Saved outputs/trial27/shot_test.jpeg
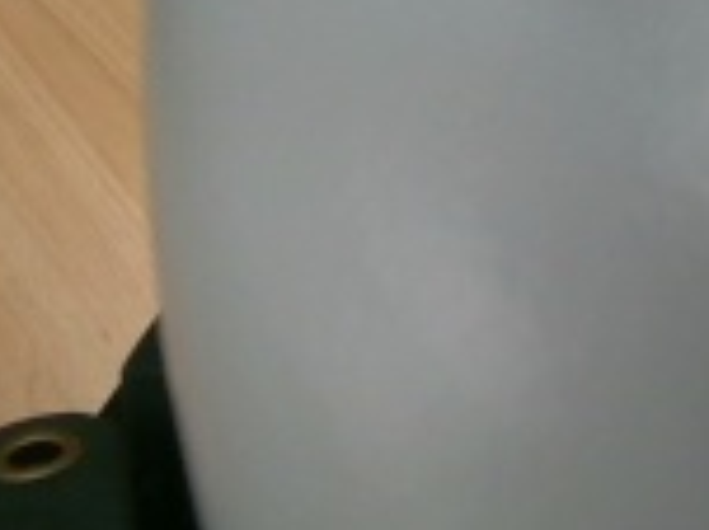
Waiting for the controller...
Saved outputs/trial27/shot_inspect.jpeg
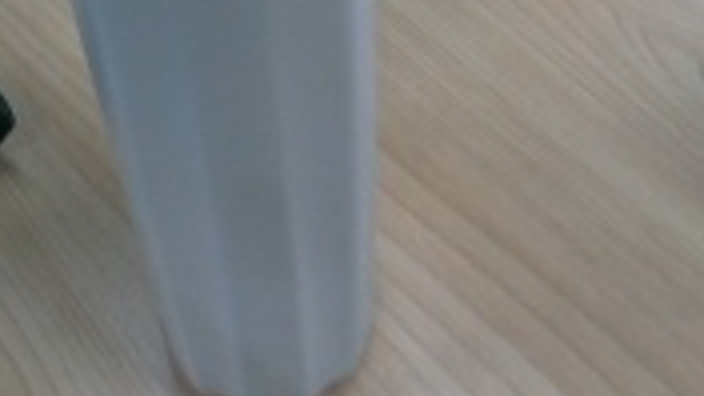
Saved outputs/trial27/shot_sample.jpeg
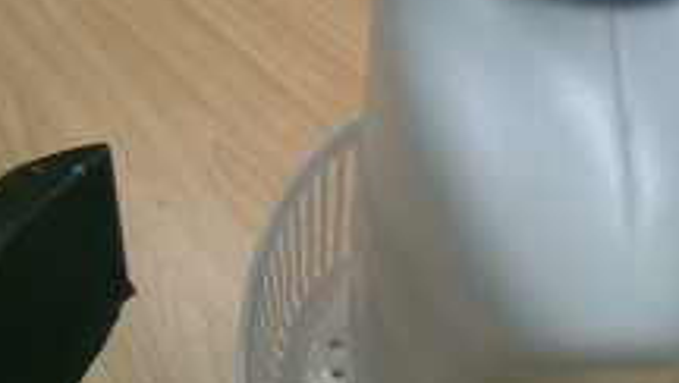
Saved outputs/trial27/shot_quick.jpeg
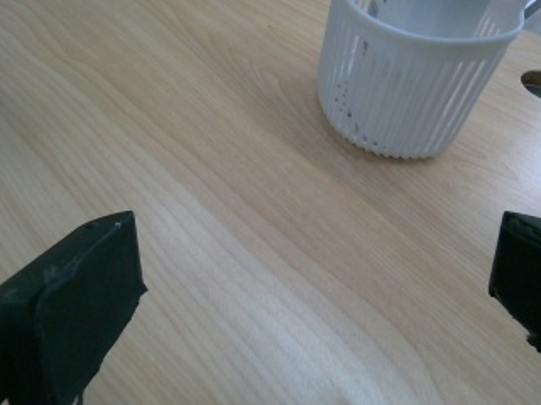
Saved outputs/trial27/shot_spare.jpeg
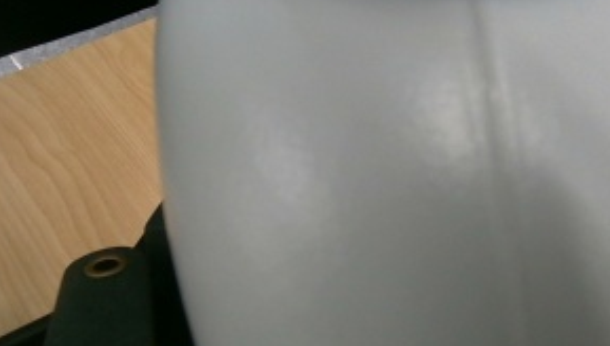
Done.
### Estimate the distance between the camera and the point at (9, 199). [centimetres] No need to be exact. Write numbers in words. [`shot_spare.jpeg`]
Thirty-seven centimetres.

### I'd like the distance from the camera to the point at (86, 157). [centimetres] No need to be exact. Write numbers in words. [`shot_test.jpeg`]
Thirty centimetres.

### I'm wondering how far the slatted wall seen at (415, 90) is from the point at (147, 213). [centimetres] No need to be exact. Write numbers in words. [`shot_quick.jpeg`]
Seventeen centimetres.

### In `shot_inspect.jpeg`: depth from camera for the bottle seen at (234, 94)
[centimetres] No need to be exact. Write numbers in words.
Fourteen centimetres.

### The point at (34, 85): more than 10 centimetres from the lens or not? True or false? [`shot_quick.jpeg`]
True.

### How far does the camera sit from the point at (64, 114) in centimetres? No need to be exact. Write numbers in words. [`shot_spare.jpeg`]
Forty-three centimetres.

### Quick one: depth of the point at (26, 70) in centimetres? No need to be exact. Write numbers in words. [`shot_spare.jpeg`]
Forty-seven centimetres.

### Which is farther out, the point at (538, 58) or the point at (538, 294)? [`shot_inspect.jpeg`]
The point at (538, 58).

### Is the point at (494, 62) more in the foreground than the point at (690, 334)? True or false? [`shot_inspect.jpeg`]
False.

